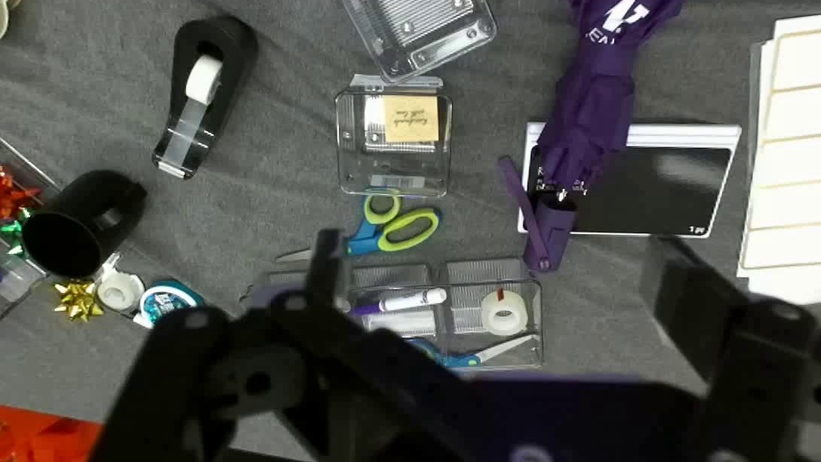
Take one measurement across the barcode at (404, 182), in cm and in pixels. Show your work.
Real size ≈ 5.0 cm
Edge pixels: (370, 181), (424, 183)
Apparent size = √((424 - 370)² + (183 - 181)²) = 54 px
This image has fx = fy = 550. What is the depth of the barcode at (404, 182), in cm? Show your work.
Depth = focal length · real size / apparent size = 550 · 5.0 / 54 = 50.9 cm
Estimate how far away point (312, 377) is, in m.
0.111
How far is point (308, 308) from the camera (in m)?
0.113
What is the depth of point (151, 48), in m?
0.536
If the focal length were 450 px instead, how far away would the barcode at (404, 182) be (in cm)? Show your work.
Depth = focal length · real size / apparent size = 450 · 5.0 / 54 = 41.7 cm
